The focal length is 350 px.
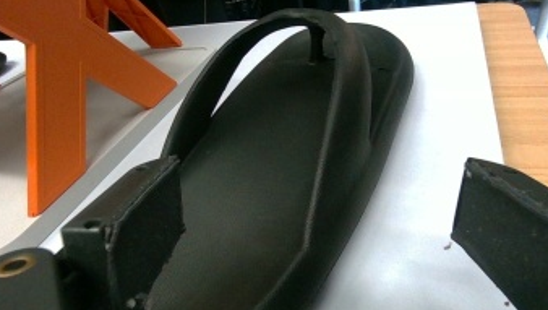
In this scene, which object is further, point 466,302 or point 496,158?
point 496,158

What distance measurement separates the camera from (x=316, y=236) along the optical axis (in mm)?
131

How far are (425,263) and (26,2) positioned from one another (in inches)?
9.06

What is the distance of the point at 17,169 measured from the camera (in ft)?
0.809

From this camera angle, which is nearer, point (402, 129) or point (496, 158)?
point (496, 158)

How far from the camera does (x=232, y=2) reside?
1.418 meters

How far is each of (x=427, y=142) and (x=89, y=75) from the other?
0.207m

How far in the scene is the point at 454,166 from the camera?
0.180 m

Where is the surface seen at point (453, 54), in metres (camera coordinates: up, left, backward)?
(0.079, -0.140, -0.272)

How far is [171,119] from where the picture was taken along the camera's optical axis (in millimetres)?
275

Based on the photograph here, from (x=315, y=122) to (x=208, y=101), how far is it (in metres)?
0.063

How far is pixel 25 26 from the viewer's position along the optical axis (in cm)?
18.5

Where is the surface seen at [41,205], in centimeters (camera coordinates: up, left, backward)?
(-2.8, 12.9, -19.7)

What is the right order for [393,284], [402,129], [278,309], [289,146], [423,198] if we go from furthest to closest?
[402,129] > [289,146] > [423,198] > [393,284] > [278,309]

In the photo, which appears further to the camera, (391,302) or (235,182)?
(235,182)

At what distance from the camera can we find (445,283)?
0.133m

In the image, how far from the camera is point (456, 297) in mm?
128

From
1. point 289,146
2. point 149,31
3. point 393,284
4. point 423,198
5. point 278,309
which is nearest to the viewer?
point 278,309

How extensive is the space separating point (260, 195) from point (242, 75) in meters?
0.173

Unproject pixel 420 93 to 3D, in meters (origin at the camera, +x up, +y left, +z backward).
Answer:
(0.042, -0.100, -0.238)

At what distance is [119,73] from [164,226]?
0.620ft

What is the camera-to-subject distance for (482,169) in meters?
0.085

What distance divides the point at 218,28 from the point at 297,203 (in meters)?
0.335
